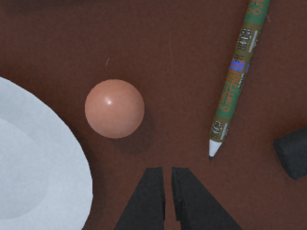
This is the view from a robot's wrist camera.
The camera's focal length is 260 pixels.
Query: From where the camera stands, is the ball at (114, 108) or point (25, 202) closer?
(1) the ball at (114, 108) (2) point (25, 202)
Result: (1)
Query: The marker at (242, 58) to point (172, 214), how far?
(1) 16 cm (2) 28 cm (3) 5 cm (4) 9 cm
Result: (1)
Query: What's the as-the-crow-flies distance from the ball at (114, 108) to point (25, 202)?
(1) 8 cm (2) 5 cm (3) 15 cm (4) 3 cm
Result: (3)
